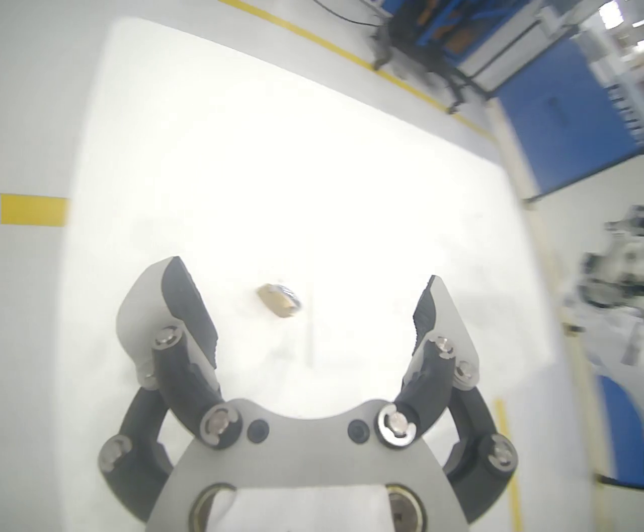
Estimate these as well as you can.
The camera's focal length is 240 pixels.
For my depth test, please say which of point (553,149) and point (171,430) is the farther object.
point (553,149)

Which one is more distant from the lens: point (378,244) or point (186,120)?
point (378,244)

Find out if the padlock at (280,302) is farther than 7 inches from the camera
yes

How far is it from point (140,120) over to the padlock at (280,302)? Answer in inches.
9.7 inches

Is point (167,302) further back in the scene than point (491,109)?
no

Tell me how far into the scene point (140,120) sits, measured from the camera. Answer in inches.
9.8 inches

